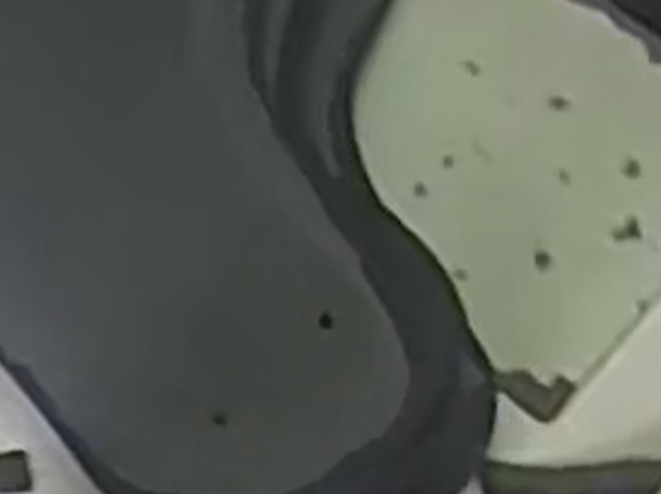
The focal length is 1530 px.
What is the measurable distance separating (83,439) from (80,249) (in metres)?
0.04

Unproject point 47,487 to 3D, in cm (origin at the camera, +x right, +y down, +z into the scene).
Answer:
(-5.6, 4.8, 29.6)

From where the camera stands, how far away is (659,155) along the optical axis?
342 millimetres

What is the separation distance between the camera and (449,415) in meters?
0.29

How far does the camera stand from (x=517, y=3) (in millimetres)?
351

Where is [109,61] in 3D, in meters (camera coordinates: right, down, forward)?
(-0.044, -0.037, 0.305)

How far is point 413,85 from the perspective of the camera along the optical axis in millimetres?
342

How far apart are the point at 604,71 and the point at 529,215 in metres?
0.04

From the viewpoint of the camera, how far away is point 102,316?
0.29 m

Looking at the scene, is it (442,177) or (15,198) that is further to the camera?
(442,177)

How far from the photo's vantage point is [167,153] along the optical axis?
0.990 ft

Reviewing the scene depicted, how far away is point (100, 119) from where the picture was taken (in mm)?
302

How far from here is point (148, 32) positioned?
0.31 meters

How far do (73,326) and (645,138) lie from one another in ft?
0.44

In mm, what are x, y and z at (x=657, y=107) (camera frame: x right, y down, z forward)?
(70, -30, 346)

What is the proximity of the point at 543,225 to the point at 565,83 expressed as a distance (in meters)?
0.04

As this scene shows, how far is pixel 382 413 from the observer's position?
10.95 inches

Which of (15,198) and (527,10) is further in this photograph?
(527,10)

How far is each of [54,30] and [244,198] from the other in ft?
0.17

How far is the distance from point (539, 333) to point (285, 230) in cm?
6.1
